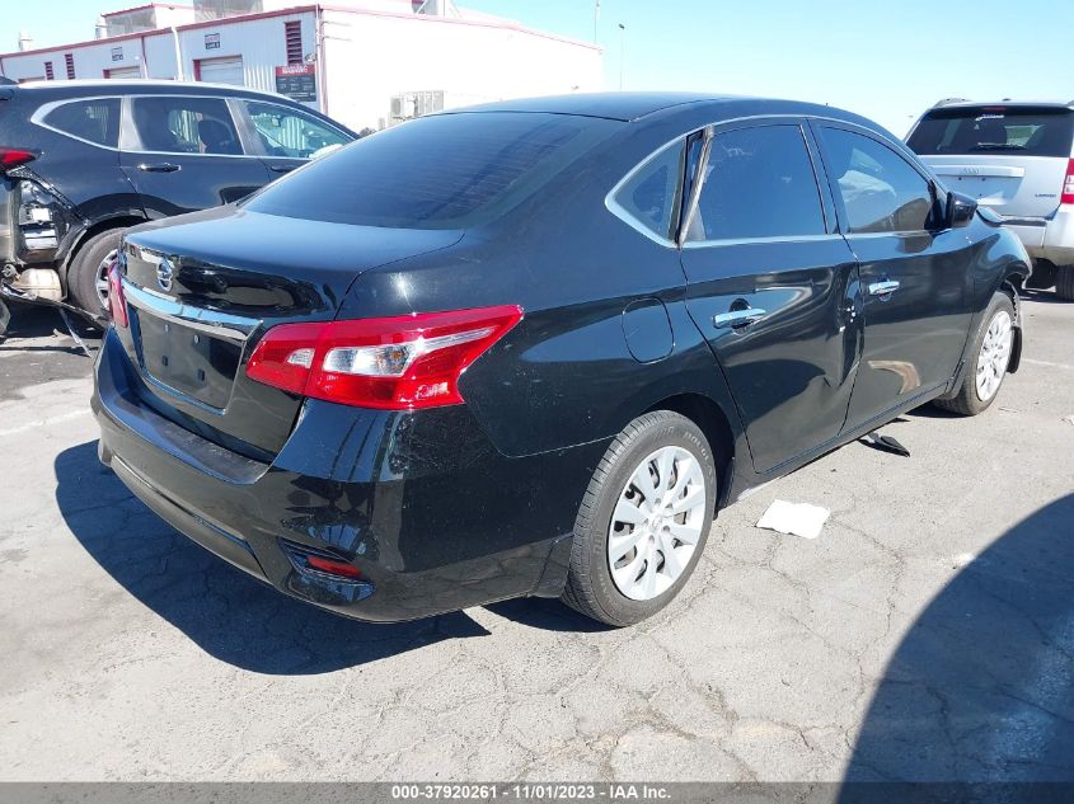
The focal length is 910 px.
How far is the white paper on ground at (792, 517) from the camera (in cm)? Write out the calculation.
Edge pixels: (764, 512), (825, 524)
True span ~ 27.1 cm
Apparent span = sqrt((825 - 764)**2 + (524 - 512)**2) = 62 px
Distance = focal length * true span / apparent span = 910 * 27.1 / 62 = 397.8 cm
